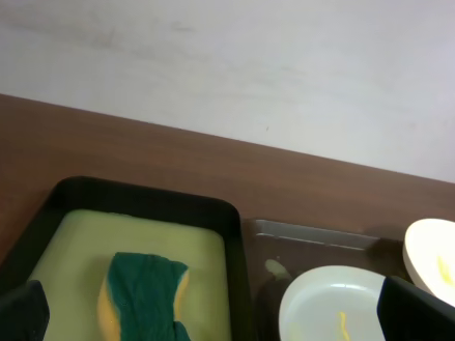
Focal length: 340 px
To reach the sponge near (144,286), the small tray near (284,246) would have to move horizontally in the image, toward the left.
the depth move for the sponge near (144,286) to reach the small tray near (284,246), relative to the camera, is farther
